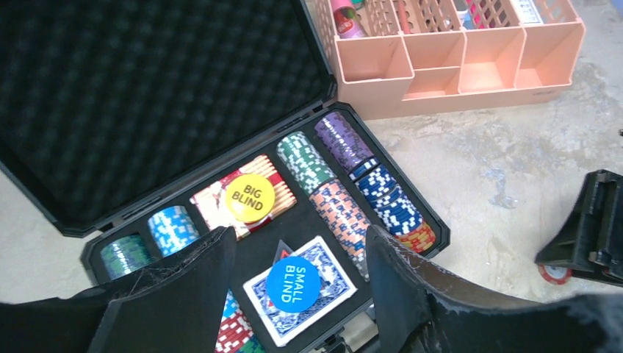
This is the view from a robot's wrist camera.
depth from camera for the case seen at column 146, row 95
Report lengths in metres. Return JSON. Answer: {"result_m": 0.324}
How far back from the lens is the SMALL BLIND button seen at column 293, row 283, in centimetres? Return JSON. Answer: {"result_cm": 28.8}
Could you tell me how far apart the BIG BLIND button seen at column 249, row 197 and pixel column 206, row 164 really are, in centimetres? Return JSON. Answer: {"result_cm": 7.1}
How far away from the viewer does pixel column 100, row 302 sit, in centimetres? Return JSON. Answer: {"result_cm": 6.1}
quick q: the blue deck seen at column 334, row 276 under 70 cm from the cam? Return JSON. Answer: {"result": true}
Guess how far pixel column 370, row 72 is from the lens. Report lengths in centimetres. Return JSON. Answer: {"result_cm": 43.4}
